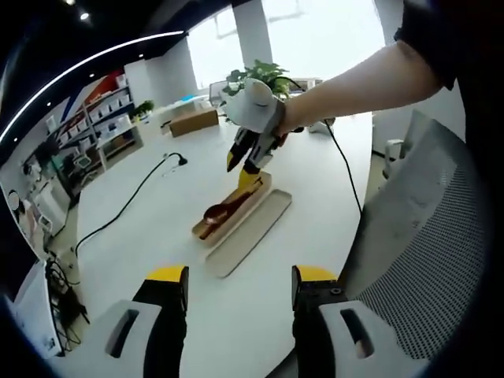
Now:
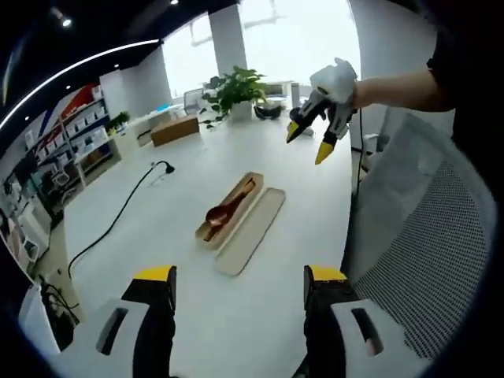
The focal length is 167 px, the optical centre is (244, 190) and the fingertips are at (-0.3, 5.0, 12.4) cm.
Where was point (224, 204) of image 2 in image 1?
[226, 202]
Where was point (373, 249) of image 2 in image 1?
[383, 255]
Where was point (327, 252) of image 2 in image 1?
[329, 255]
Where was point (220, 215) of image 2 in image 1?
[219, 213]
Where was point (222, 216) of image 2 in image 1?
[221, 214]
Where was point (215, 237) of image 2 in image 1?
[211, 235]
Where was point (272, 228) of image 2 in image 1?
[274, 230]
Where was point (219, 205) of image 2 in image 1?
[220, 203]
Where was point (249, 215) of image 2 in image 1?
[251, 215]
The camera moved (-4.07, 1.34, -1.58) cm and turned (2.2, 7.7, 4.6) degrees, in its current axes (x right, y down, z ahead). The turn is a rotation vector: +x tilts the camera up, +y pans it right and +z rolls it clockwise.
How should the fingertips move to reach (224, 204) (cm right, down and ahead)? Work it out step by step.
Same point in image 1: (226, 202)
Lens distortion: small
Without the rotation = (226, 202) rotated by (-2.2, -7.7, -4.6) degrees = (204, 211)
Disparity in x = 204 - 224 = -20 px
Pixels from centre = 204 - 244 = -40 px
Depth = (focal length × move right - pixels from centre × move ahead) / disparity = (167 × (-4.07) - (-40) × (-1.58)) / (-20) = (-679.69 - 63.2) / (-20) = -742.89 / (-20) = 37.1 cm
Right of the camera = (x - centre x) × depth / focal length = (224 - 244) × 37.1 / 167 = -4.4 cm
Down from the camera = (y - centre y) × depth / focal length = (204 - 190) × 37.1 / 167 = 3.1 cm
From the fingertips = (right, down, depth) - fingertips = (-4.4, 3.1, 37.1) - (-0.3, 5.0, 12.4) = (-4.1, -1.9, 24.7) cm
Is that point where the fingertips would close? no
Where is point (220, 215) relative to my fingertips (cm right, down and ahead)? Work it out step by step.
Same point in image 1: (219, 213)
Lens distortion: small
Without the rotation = (219, 213) rotated by (-2.2, -7.7, -4.6) degrees = (198, 223)
Disparity in x = 198 - 220 = -22 px
Pixels from centre = 198 - 244 = -46 px
Depth = (focal length × move right - pixels from centre × move ahead) / disparity = (167 × (-4.07) - (-46) × (-1.58)) / (-22) = (-679.69 - 72.68) / (-22) = -752.37 / (-22) = 34.2 cm
Right of the camera = (x - centre x) × depth / focal length = (220 - 244) × 34.2 / 167 = -4.9 cm
Down from the camera = (y - centre y) × depth / focal length = (215 - 190) × 34.2 / 167 = 5.1 cm
From the fingertips = (right, down, depth) - fingertips = (-4.9, 5.1, 34.2) - (-0.3, 5.0, 12.4) = (-4.6, 0.1, 21.8) cm
Is that point where the fingertips would close? no
